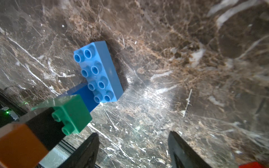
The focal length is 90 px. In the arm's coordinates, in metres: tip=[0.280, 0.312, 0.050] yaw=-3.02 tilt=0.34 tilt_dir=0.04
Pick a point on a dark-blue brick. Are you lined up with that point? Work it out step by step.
Dark-blue brick: pixel (83, 94)
Spot straight below the gripper: (144, 111)
Offset right in the picture ≈ -0.070 m
Offset up in the picture ≈ 0.026 m
Picture right, in the arm's axes = (cos(yaw), sin(yaw)) = (cos(-3.02), sin(-3.02)) = (-0.993, -0.121)
Picture up, in the arm's axes = (-sin(yaw), cos(yaw)) = (0.121, -0.993)
Move = offset right × picture right + offset up × picture up = -0.070 × (-0.993, -0.121) + 0.026 × (0.121, -0.993) = (0.073, -0.017) m
New position = tip + move = (0.280, 0.312) + (0.073, -0.017) = (0.353, 0.295) m
Length of the move = √(0.073² + (-0.017)²) = 0.075 m
Lined up (within 0.02 m)? 0.075 ≥ 0.02, so no
